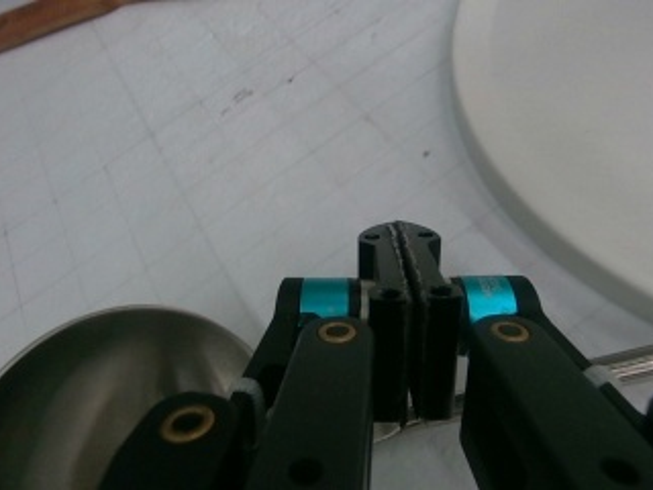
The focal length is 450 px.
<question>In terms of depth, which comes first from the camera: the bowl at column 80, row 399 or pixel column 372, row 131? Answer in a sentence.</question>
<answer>Between the bowl at column 80, row 399 and pixel column 372, row 131, the one that comes first in depth is the bowl at column 80, row 399.</answer>
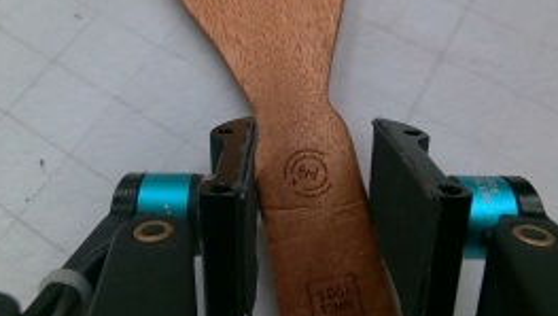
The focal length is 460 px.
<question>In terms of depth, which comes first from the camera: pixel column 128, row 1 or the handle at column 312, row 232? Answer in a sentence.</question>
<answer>Between pixel column 128, row 1 and the handle at column 312, row 232, the one that comes first in depth is the handle at column 312, row 232.</answer>
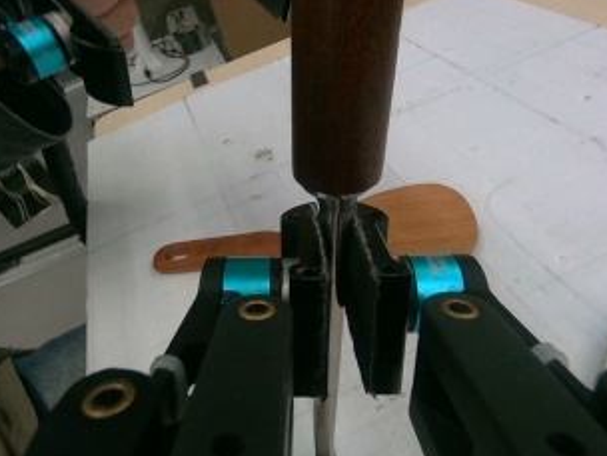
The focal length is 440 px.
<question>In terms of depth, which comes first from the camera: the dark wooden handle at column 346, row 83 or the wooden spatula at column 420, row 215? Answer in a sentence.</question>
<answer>Between the dark wooden handle at column 346, row 83 and the wooden spatula at column 420, row 215, the one that comes first in depth is the dark wooden handle.</answer>
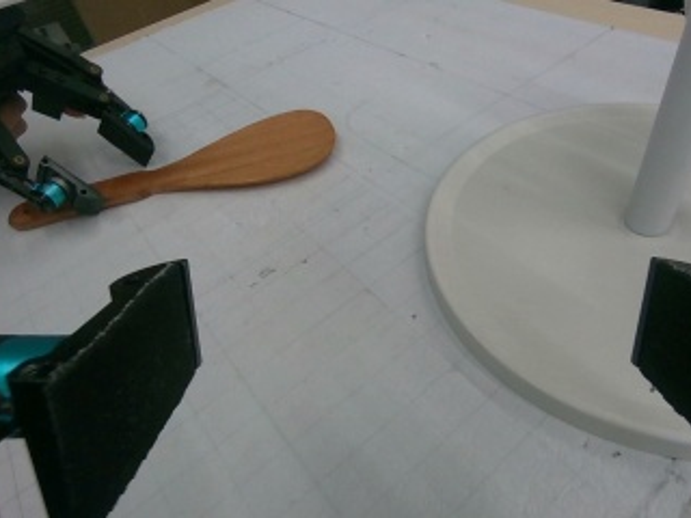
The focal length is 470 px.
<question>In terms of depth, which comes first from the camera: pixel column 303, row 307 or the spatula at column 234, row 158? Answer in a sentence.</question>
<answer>Between pixel column 303, row 307 and the spatula at column 234, row 158, the one that comes first in depth is pixel column 303, row 307.</answer>
